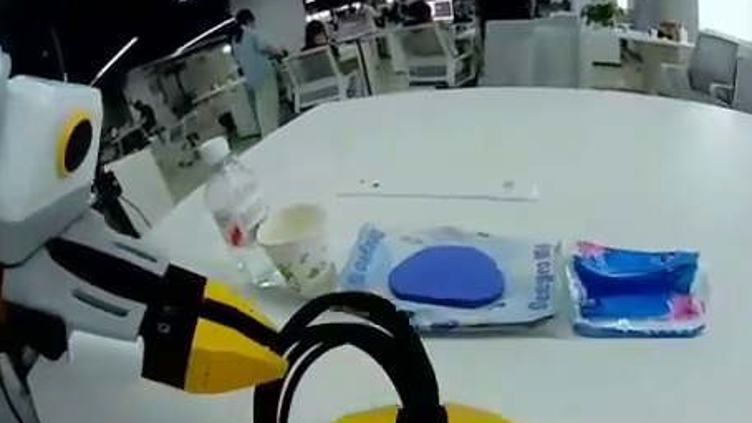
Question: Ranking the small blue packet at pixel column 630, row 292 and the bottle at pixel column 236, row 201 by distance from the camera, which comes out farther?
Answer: the bottle

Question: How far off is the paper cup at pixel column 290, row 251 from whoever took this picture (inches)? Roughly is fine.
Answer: 12 inches

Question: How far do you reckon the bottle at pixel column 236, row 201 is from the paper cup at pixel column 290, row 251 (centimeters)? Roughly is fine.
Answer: 8 centimeters

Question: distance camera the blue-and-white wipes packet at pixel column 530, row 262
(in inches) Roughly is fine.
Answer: 12 inches

